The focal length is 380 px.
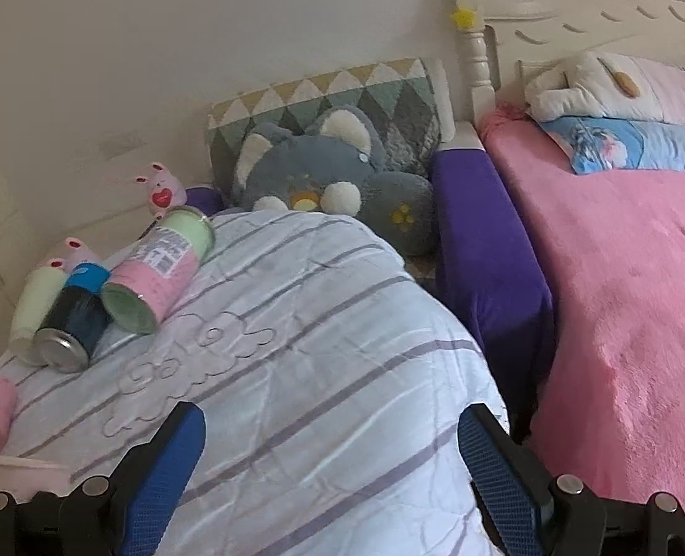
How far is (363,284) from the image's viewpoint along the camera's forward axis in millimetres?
313

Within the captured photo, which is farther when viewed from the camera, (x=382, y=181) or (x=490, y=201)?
(x=382, y=181)

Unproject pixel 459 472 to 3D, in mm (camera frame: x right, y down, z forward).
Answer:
(76, 122, 213)

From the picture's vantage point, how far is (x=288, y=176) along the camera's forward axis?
91.0cm

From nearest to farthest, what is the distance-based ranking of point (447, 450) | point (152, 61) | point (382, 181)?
point (447, 450) < point (382, 181) < point (152, 61)

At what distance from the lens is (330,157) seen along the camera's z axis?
888 millimetres

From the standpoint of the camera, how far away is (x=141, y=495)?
0.07 metres

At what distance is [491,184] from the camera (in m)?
0.71

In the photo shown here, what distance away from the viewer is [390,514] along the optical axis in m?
0.17

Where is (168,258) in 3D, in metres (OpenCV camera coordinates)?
(-0.166, -0.021, 0.341)

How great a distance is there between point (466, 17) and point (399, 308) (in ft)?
3.16

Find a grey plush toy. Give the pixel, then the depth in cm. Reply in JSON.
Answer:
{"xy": [323, 163], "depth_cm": 88.9}

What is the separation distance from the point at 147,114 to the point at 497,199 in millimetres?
1256

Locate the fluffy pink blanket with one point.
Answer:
(677,330)

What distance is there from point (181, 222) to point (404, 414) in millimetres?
297

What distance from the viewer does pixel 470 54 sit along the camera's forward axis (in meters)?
0.93

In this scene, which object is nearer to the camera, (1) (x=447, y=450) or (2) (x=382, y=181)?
(1) (x=447, y=450)

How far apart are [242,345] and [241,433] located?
0.08m

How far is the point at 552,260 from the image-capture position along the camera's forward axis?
20.88 inches
